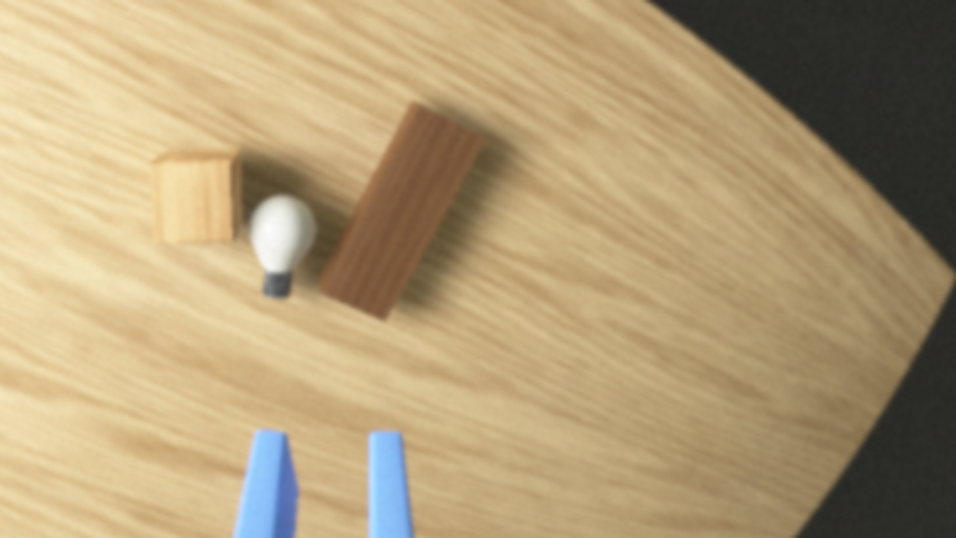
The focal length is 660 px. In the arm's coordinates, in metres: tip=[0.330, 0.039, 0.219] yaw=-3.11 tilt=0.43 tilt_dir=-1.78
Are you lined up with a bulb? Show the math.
Bulb: at (280, 243)
Where the gripper would land: (315, 233)
Error right in the picture ≈ -0.015 m
Error up in the picture ≈ -0.001 m
Picture right, in the arm's axes = (cos(yaw), sin(yaw)) = (cos(-3.11), sin(-3.11)) = (-1.000, -0.032)
Picture up, in the arm's axes = (-sin(yaw), cos(yaw)) = (0.032, -1.000)
Move = error right * picture right + error up * picture up = -0.015 * (-1.000, -0.032) + (-0.001) * (0.032, -1.000) = (0.015, 0.001) m
New position = tip + move = (0.330, 0.039) + (0.015, 0.001) = (0.345, 0.040) m
Length of the move = sqrt(0.015^2 + 0.001^2) = 0.015 m
Lined up (within 0.02 m)? 0.015 < 0.02, so yes
